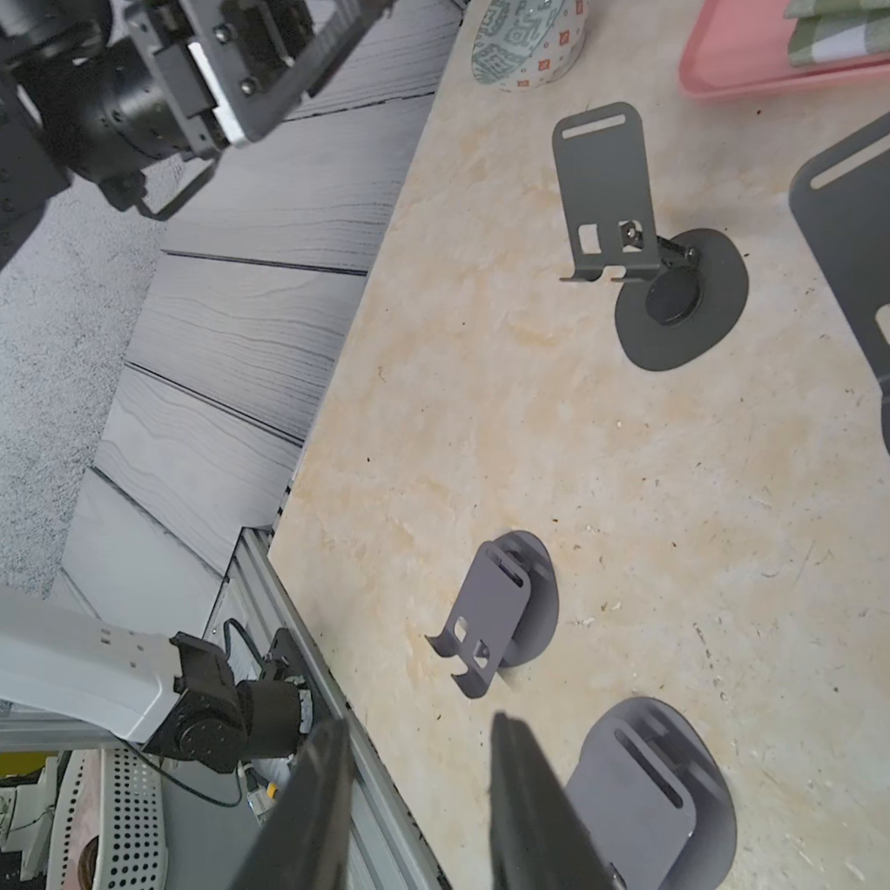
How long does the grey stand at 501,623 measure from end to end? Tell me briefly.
Estimated 4.0 inches.
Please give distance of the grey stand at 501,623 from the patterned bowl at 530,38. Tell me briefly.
About 16.3 inches, straight-line.
